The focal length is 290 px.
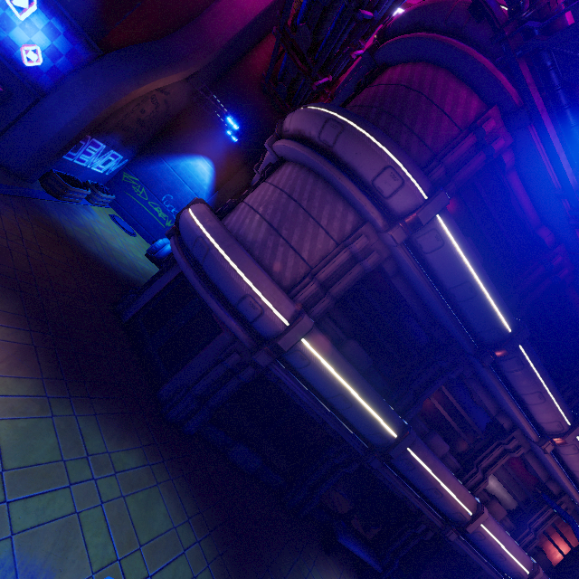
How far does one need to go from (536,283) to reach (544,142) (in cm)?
466

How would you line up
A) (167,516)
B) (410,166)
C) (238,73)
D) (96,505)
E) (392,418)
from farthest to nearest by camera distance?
(238,73) > (392,418) > (410,166) > (167,516) > (96,505)

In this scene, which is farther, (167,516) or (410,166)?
(410,166)

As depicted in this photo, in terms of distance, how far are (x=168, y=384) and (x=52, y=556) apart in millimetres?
4422

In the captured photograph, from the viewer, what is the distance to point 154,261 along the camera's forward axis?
1694cm

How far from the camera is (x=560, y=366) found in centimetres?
1126

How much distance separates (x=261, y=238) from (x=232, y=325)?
2.61 m

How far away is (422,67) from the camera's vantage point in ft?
28.1

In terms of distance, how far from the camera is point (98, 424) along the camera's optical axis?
238 inches

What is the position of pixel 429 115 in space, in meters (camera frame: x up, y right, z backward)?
(4.91, 3.94, -8.16)

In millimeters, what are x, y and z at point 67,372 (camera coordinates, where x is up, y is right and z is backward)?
(-1827, -4903, -6391)

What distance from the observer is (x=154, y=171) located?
1844 centimetres

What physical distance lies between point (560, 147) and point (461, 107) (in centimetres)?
264

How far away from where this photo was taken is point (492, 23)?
20.9 feet

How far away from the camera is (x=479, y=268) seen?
806 centimetres

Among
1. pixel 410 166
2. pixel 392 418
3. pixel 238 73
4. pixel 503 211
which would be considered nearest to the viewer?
pixel 410 166

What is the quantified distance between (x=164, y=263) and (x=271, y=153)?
5388 mm

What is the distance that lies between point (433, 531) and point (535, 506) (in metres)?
5.43

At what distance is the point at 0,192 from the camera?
9.45 metres

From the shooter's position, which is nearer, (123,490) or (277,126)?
(123,490)

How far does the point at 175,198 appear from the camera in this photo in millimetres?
19016

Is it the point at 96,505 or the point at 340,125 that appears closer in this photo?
the point at 96,505

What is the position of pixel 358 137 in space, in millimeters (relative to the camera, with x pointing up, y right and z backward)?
(3822, 1735, -7258)
